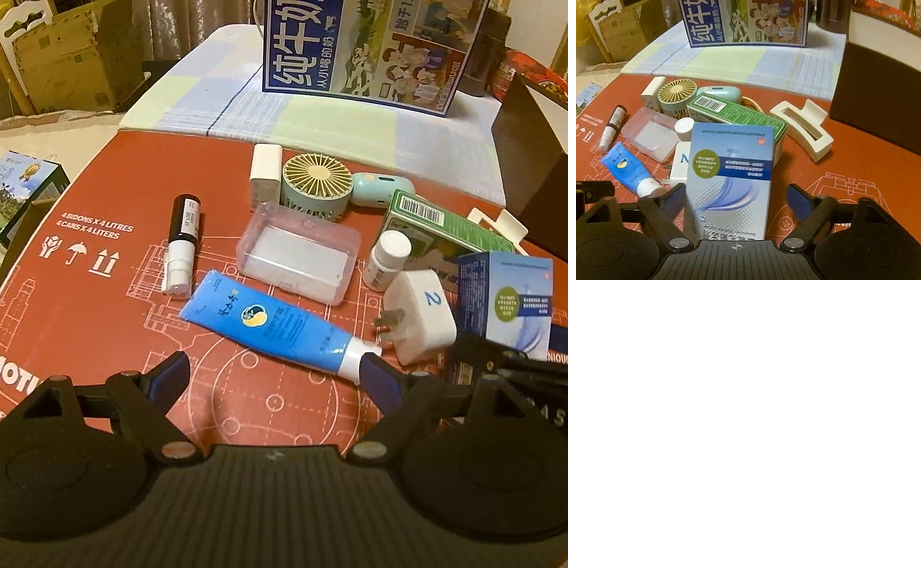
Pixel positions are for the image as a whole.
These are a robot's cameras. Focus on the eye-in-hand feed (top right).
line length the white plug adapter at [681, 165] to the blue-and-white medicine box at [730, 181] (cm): 6.3
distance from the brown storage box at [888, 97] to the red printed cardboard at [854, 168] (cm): 9.8
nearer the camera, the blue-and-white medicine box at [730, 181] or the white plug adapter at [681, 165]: blue-and-white medicine box
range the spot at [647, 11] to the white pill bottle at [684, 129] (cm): 113.0
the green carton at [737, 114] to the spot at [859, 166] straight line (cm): 16.3
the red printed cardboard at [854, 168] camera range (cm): 21.7
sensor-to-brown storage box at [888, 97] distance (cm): 19.0
